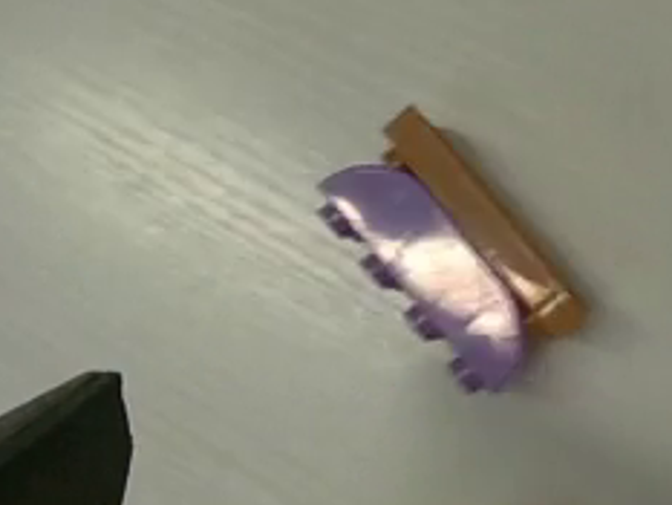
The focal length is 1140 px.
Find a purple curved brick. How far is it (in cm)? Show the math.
Position in the image: (382, 209)
Edges: (346, 169), (516, 373)
Apparent span = √((516 − 346)² + (373 − 169)²) = 266 px
Real span ≈ 6.0 cm
Distance from the camera = focal length × real span / apparent span = 1140 × 6.0 / 266 = 25.7 cm
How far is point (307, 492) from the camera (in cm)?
28.9
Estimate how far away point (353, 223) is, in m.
0.261
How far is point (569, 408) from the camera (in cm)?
28.2
